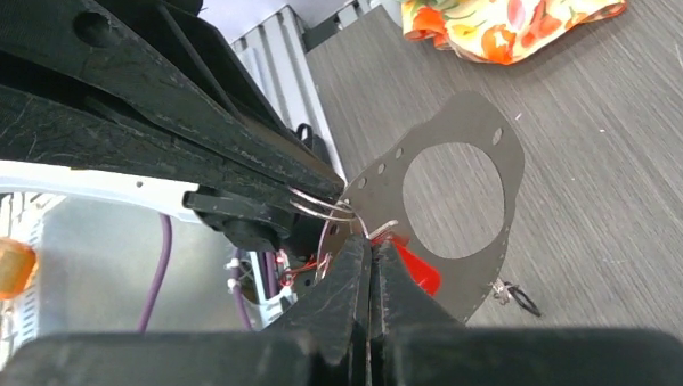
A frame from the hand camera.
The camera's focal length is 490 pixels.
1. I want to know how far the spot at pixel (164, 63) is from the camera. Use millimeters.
approximately 126 mm
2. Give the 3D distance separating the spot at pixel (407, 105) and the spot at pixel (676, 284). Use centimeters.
approximately 27.6 cm
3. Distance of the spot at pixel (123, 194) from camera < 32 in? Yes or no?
yes
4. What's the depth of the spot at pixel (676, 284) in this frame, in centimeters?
approximately 31.2 cm
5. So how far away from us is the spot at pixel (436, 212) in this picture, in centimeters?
approximately 42.4 cm
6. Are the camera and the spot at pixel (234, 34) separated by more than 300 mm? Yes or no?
yes
